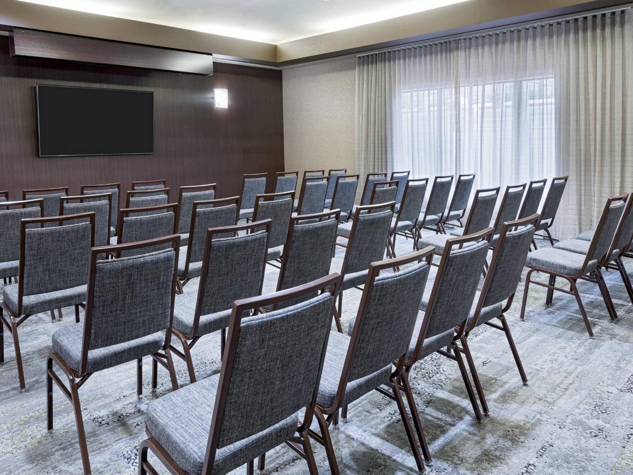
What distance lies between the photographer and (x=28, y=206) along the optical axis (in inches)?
181

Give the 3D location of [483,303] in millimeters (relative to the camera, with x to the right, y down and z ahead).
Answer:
(844, 335, 2591)

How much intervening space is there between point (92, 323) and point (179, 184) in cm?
737

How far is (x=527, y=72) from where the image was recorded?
7086 millimetres

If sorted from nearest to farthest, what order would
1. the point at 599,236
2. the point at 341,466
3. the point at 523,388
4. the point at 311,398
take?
1. the point at 311,398
2. the point at 341,466
3. the point at 523,388
4. the point at 599,236

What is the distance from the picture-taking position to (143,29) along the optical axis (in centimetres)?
794

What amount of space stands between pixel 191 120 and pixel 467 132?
189 inches

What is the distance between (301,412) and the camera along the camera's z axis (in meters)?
2.41

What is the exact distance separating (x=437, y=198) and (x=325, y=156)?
191 inches

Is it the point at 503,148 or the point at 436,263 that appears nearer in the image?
the point at 436,263

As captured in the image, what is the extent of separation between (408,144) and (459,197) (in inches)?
116

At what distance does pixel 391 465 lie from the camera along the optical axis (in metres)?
2.17

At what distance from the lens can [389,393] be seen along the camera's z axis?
225 cm

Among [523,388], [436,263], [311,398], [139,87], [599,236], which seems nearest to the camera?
[311,398]

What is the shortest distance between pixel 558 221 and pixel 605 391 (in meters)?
4.61

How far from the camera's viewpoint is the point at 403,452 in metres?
2.27

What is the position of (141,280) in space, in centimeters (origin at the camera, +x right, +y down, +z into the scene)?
(-74, 18, 213)

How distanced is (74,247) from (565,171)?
6231 mm

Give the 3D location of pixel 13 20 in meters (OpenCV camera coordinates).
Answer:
(-3.95, -2.82, 6.55)

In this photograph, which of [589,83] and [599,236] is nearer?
[599,236]

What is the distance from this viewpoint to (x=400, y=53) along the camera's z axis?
8476mm

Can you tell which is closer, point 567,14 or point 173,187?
point 567,14

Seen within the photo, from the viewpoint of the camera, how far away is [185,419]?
5.39ft
